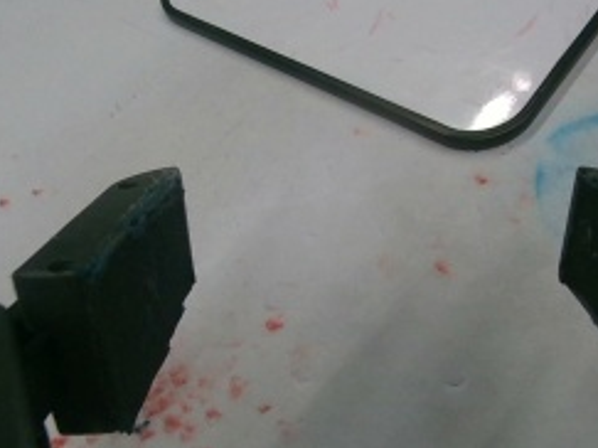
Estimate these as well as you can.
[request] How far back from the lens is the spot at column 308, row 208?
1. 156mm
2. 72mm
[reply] 1
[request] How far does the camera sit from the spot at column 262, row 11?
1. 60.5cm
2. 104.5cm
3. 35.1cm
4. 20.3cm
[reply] 4
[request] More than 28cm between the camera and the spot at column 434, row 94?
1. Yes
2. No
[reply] 2
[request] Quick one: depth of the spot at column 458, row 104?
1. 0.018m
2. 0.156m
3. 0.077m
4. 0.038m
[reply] 2
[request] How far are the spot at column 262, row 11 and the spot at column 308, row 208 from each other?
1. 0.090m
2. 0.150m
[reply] 1
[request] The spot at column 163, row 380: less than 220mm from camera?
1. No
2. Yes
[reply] 2
